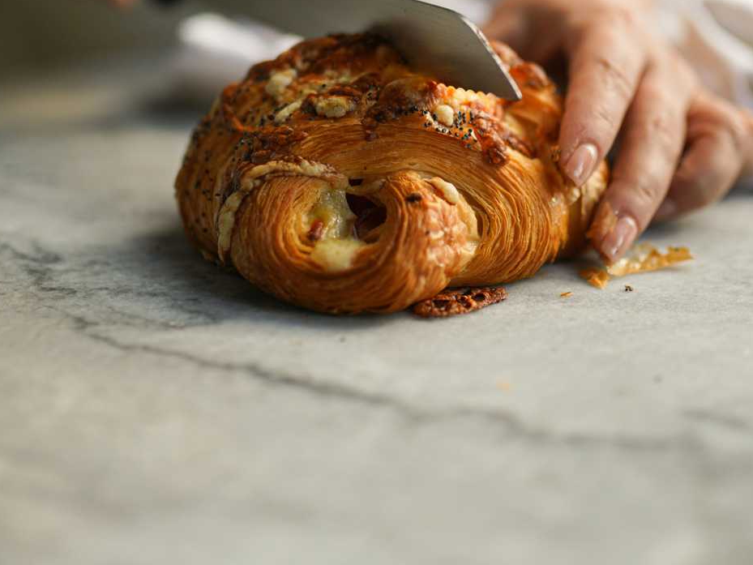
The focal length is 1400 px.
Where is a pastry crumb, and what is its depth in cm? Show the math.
Pixel: (636, 263)
Edge pixels: (583, 278), (689, 250)
Span in pixels = √((689 - 583)² + (278 - 250)²) = 110 px
Real span ≈ 3.4 cm
Depth = focal length × real span / span in pixels = 1400 × 3.4 / 110 = 43.3 cm
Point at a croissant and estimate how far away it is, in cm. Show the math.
Pixel: (378, 180)
Edge pixels: (179, 173), (604, 186)
Span in pixels = √((604 - 179)² + (186 - 173)²) = 425 px
Real span ≈ 12.4 cm
Depth = focal length × real span / span in pixels = 1400 × 12.4 / 425 = 40.8 cm
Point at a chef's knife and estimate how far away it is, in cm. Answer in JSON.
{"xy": [313, 6], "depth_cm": 48.3}
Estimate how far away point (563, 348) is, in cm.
38.1
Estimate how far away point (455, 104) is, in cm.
41.6
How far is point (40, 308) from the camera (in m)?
0.409
